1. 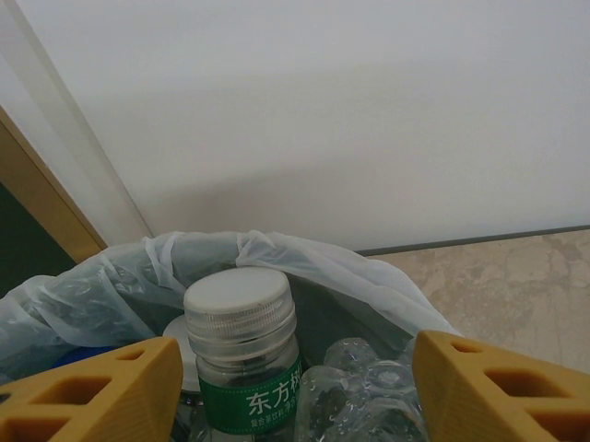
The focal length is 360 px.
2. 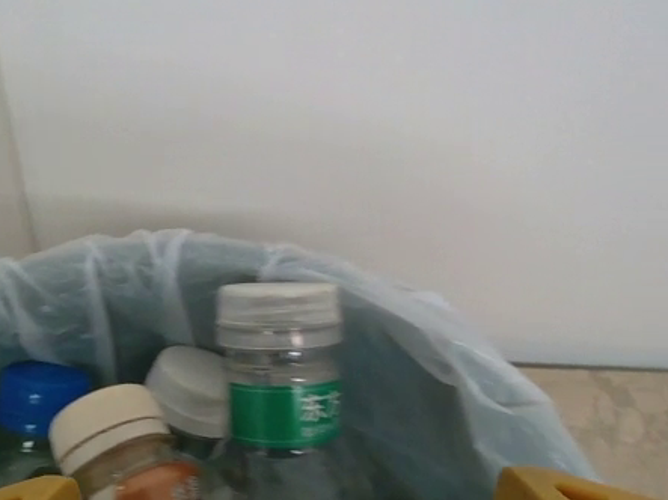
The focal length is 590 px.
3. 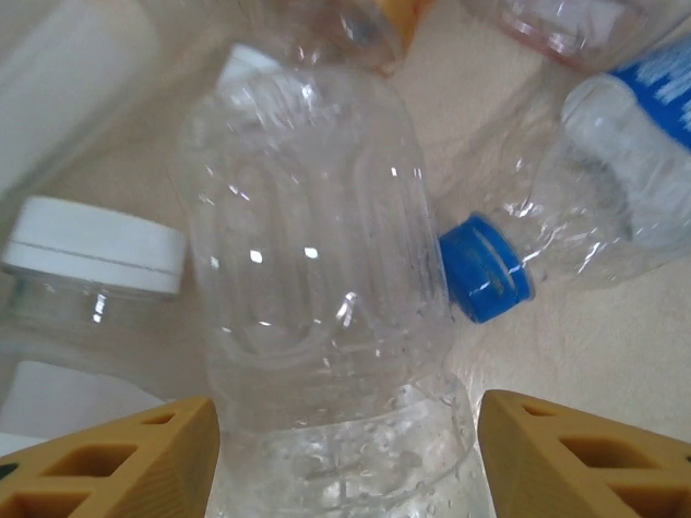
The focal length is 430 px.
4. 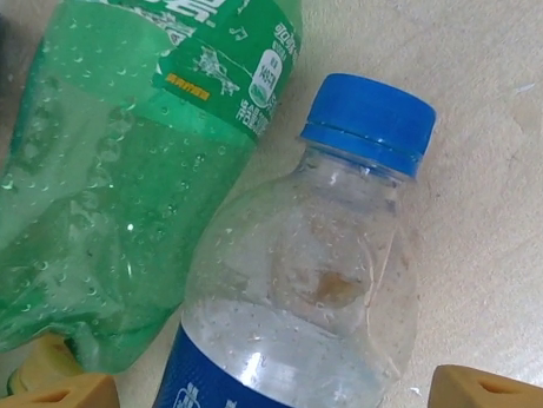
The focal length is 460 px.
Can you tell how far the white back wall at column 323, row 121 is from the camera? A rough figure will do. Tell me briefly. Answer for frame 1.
34 cm.
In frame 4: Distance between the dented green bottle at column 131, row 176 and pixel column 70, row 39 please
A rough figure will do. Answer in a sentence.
I get 3 cm.
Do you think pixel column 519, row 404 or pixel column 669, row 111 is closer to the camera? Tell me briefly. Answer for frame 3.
Pixel column 519, row 404, I think.
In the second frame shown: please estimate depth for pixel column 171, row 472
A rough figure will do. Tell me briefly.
15 cm or so.
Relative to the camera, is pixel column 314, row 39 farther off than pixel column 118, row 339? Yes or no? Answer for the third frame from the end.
Yes.
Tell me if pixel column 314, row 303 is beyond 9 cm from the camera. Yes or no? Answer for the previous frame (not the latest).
Yes.
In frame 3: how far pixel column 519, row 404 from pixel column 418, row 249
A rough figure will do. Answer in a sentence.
It comes to 7 cm.
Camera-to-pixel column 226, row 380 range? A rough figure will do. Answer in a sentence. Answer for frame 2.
It's roughly 18 cm from the lens.
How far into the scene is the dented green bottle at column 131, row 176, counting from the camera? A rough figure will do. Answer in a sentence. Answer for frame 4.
It's about 11 cm away.
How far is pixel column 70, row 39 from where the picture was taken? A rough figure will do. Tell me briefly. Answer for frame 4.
10 cm from the camera.
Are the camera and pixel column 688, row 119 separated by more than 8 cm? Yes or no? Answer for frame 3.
Yes.
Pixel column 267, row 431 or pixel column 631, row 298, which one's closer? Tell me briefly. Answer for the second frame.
Going with pixel column 267, row 431.
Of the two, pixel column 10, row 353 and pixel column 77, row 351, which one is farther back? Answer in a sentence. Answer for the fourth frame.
It would be pixel column 10, row 353.
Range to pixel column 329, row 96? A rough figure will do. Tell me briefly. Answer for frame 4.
11 cm, roughly.
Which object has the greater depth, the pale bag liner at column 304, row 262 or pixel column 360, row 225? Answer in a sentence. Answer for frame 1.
My answer is pixel column 360, row 225.
